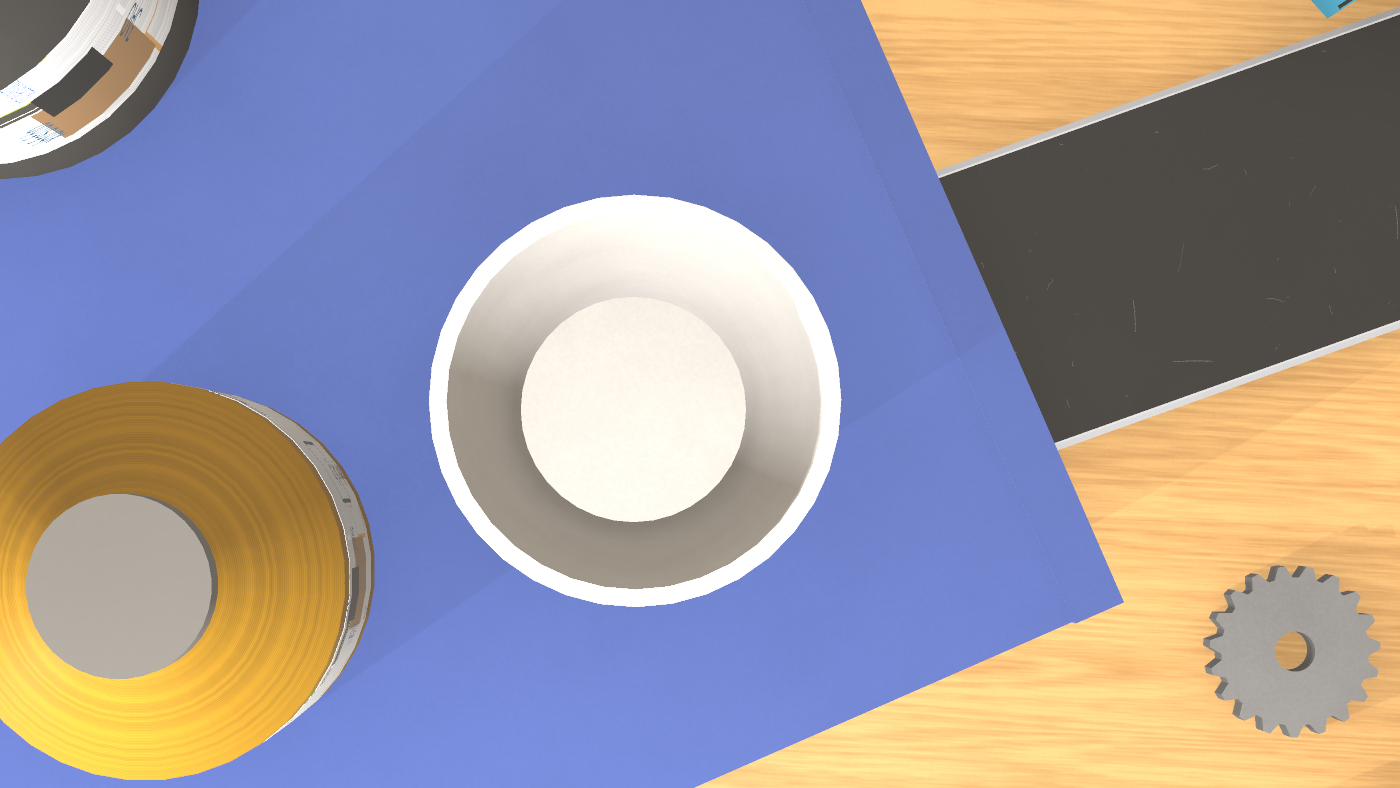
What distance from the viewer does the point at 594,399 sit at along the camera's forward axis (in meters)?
0.928

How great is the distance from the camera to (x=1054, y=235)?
1.220 m

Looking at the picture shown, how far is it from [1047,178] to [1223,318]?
5.7 centimetres

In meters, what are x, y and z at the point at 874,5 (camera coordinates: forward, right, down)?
(1.229, 0.044, -0.098)

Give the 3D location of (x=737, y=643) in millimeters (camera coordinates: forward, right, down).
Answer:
(932, 7, 48)

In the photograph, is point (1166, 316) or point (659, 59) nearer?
point (659, 59)

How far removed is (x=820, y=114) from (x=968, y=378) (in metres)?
0.058

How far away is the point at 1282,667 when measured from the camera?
121.3cm

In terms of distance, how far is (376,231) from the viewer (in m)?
0.932

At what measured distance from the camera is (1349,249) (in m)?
1.221

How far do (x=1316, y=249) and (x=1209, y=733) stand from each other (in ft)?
0.410

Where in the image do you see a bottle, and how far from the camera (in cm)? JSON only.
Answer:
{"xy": [172, 578], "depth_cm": 78.5}

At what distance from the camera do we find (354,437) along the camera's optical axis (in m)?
0.932

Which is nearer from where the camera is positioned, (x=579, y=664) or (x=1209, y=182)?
(x=579, y=664)

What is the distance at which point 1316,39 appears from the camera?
1.223 m

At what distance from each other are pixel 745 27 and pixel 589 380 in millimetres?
74

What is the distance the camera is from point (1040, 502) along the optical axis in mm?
933
